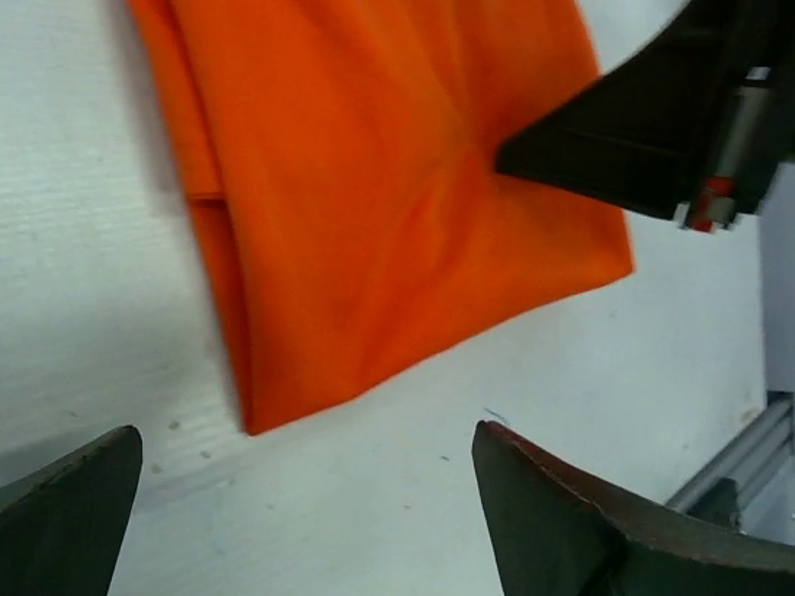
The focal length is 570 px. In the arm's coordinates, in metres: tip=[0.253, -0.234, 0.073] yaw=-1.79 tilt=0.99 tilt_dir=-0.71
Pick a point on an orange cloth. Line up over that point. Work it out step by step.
Orange cloth: at (337, 117)
Where the gripper would land: (205, 407)
Offset right in the image ≈ 0.043 m
Offset up in the image ≈ 0.106 m
Image right, in the arm's axes = (cos(yaw), sin(yaw)) = (cos(-1.79), sin(-1.79)) = (-0.217, -0.976)
Image up, in the arm's axes = (-sin(yaw), cos(yaw)) = (0.976, -0.217)
Move = offset right * image right + offset up * image up = 0.043 * (-0.217, -0.976) + 0.106 * (0.976, -0.217) = (0.094, -0.065) m
Target = tip + move = (0.253, -0.234) + (0.094, -0.065) = (0.347, -0.299) m
Distance to move = sqrt(0.094^2 + (-0.065)^2) = 0.114 m
Lined up before the move (within 0.02 m)? 0.114 >= 0.02, so no
